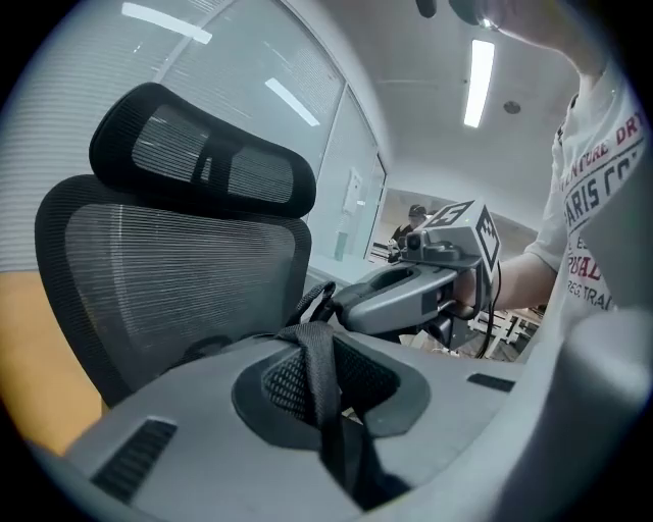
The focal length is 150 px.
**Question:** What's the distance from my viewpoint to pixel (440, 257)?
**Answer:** 137 millimetres, roughly.

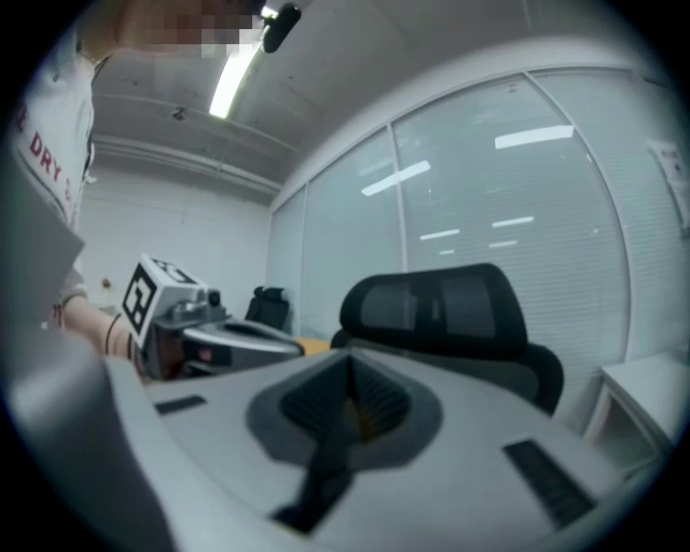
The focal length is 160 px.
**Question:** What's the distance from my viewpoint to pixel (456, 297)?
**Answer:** 252 millimetres, roughly.

